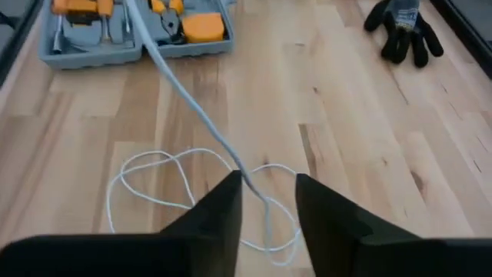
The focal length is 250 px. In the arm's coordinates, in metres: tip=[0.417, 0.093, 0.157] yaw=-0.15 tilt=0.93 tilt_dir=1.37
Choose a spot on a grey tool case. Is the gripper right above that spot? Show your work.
Grey tool case: at (86, 51)
Where the gripper would land: (246, 246)
Offset right in the image ≈ -0.209 m
Offset up in the image ≈ 0.222 m
Image right, in the arm's axes = (cos(yaw), sin(yaw)) = (cos(-0.15), sin(-0.15)) = (0.989, -0.149)
Image up, in the arm's axes = (-sin(yaw), cos(yaw)) = (0.149, 0.989)
Move = offset right × image right + offset up × image up = -0.209 × (0.989, -0.149) + 0.222 × (0.149, 0.989) = (-0.174, 0.251) m
New position = tip + move = (0.417, 0.093) + (-0.174, 0.251) = (0.243, 0.344) m
Length of the move = √((-0.174)² + 0.251²) = 0.305 m
Lined up (within 0.02 m)? 0.305 ≥ 0.02, so no
